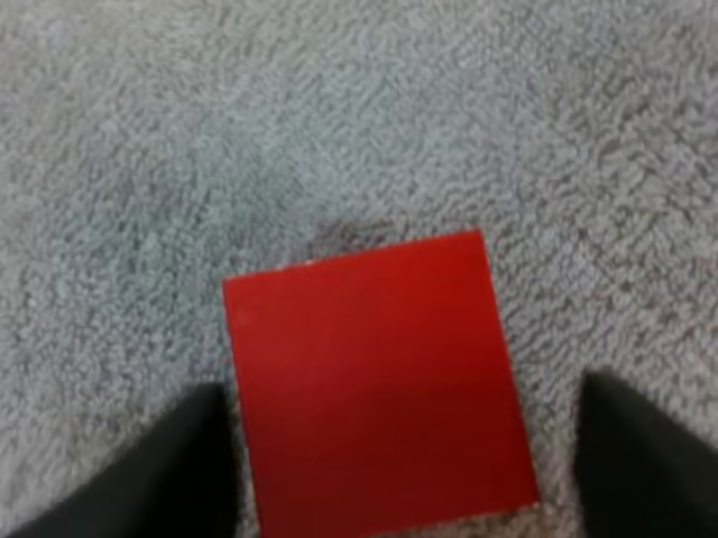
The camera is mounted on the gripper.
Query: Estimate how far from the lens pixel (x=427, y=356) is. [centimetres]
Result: ~9.9 centimetres
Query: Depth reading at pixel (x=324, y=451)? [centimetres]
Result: ~9.8 centimetres
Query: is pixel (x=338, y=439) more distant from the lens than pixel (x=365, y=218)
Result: nope
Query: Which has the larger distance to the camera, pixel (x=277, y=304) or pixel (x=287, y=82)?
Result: pixel (x=287, y=82)
